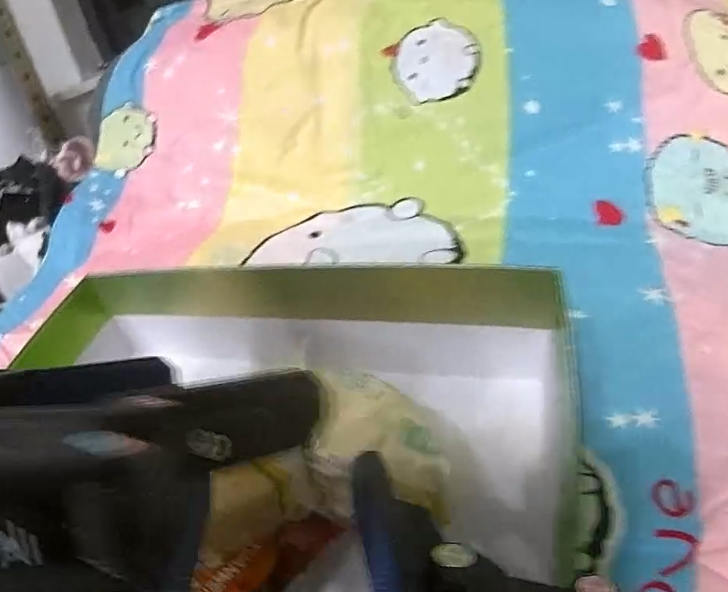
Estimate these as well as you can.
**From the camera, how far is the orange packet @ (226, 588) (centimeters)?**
12.8 cm from the camera.

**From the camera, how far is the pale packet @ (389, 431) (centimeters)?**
15.4 cm from the camera.

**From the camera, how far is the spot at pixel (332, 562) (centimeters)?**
17.9 cm from the camera.

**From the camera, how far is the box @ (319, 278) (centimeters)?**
22.8 cm from the camera.

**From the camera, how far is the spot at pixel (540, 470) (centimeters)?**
19.8 cm from the camera.

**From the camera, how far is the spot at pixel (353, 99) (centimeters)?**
39.1 cm from the camera.

